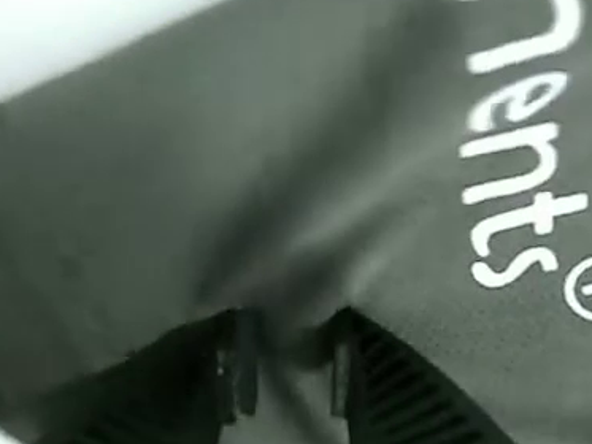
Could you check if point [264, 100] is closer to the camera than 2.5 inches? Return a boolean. False
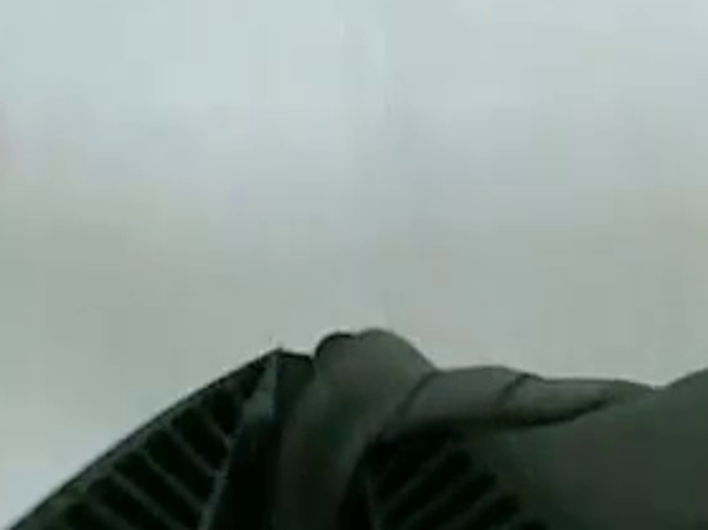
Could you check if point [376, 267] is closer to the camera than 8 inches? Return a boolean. False
